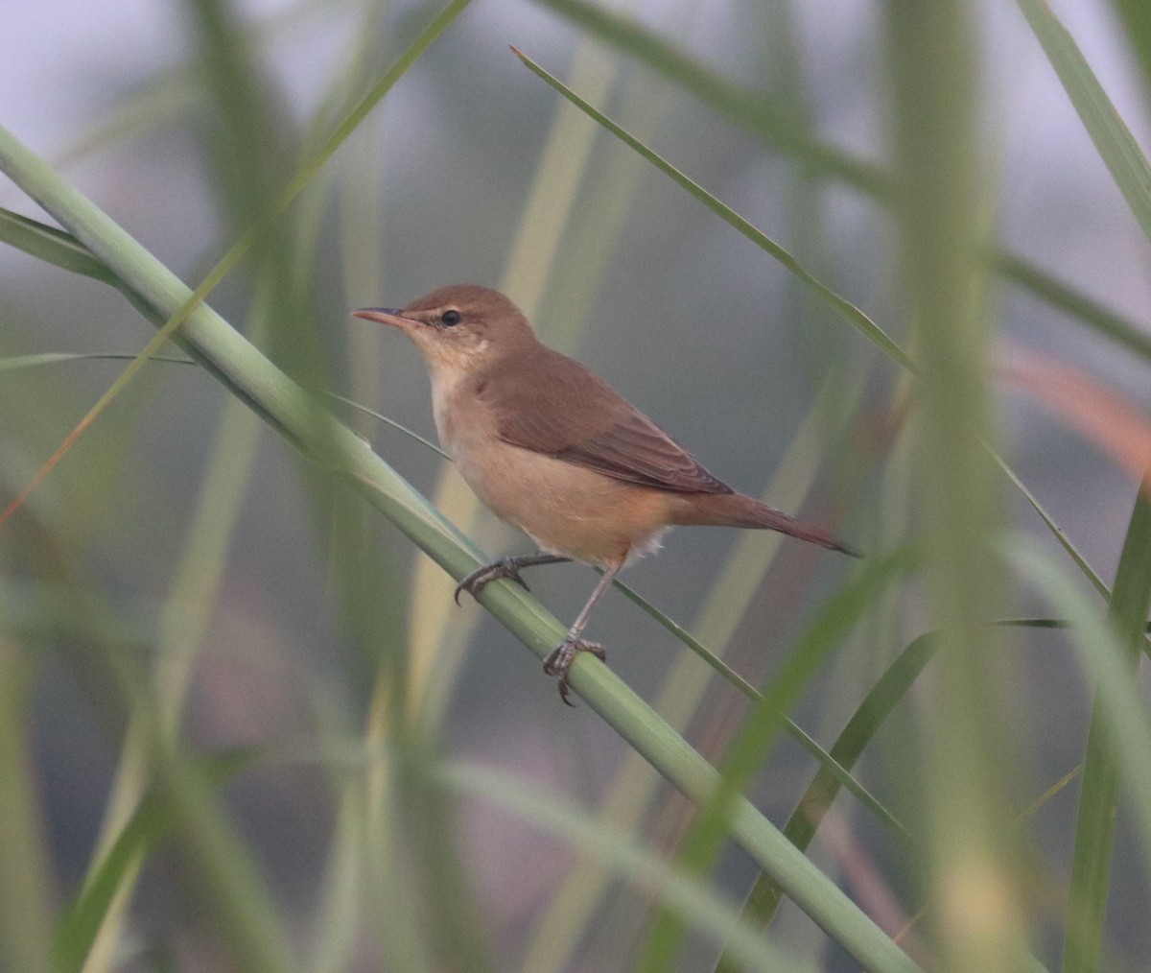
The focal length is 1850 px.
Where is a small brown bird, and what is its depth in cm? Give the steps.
Location: (560, 450)
Endpoints: (364, 309), (854, 554)
Apparent span = √((854 - 364)² + (554 - 309)²) = 548 px
True span ≈ 16.5 cm
Distance from the camera = focal length × true span / apparent span = 1850 × 16.5 / 548 = 55.7 cm
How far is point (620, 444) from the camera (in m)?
0.56
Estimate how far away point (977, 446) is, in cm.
25.9
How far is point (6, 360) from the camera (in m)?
0.32
